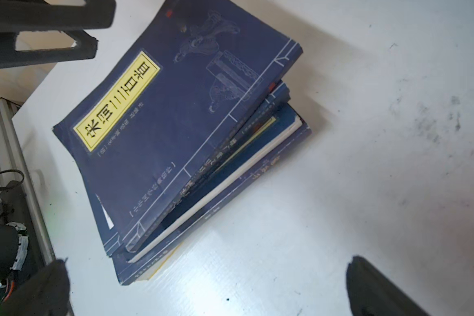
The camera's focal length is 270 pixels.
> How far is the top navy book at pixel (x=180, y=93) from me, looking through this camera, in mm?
~224 millimetres.
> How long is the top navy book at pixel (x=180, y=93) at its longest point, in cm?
~18.5 centimetres.
